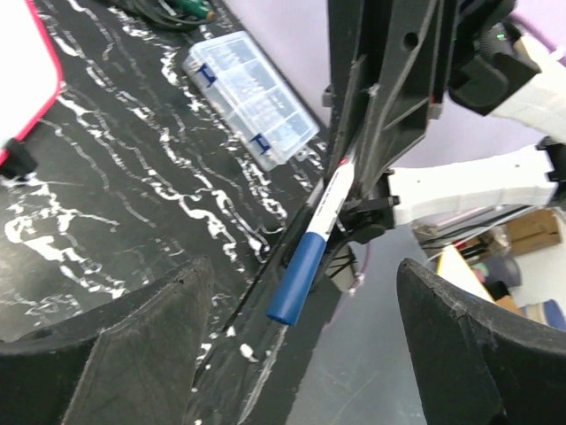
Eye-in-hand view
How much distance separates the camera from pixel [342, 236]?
The depth is 53.5 cm.
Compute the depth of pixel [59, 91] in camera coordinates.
Maybe 41.6 cm.
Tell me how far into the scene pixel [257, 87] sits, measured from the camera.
59.0 cm from the camera.
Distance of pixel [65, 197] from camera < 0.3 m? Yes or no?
no
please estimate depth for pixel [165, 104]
Roughly 50.5 cm from the viewpoint.
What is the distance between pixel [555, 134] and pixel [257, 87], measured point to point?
roughly 40.1 cm
